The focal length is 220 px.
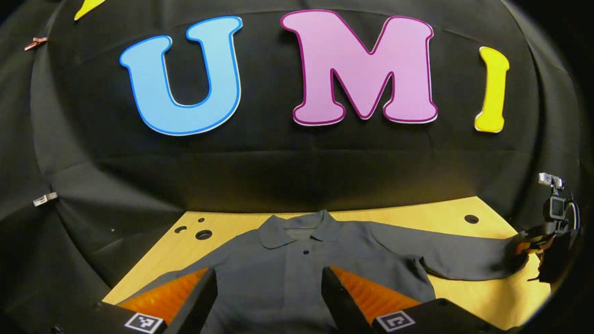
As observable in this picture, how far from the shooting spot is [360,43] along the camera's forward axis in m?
0.380

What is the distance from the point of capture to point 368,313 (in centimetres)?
8.2

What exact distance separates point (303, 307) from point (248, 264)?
19.3 centimetres

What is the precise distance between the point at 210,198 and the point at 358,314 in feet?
2.113

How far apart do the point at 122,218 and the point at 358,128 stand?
83.9 centimetres

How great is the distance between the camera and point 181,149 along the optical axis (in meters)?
0.519

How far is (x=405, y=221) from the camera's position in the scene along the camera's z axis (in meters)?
0.573

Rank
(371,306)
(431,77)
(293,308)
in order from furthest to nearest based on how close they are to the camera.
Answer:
(431,77), (293,308), (371,306)

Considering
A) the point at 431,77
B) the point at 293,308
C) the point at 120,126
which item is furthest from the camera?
the point at 120,126

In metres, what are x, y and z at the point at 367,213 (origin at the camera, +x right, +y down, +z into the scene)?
(0.222, 0.160, 0.641)

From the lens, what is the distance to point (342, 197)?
617 mm

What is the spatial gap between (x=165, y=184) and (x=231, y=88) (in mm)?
417

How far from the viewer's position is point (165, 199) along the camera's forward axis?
2.129 ft

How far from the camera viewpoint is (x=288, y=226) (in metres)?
0.603

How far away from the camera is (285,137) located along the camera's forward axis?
0.505 meters

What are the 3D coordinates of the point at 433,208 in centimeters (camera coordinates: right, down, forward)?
(45.6, 14.7, 60.7)

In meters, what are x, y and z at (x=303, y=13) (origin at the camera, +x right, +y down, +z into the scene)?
(0.030, -0.366, 0.352)

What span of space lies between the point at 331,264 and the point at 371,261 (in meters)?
0.094

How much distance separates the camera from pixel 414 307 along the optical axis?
0.074 metres

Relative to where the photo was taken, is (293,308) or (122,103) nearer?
(293,308)

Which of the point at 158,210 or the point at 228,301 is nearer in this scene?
the point at 228,301

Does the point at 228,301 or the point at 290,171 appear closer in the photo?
the point at 228,301

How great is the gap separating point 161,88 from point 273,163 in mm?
360
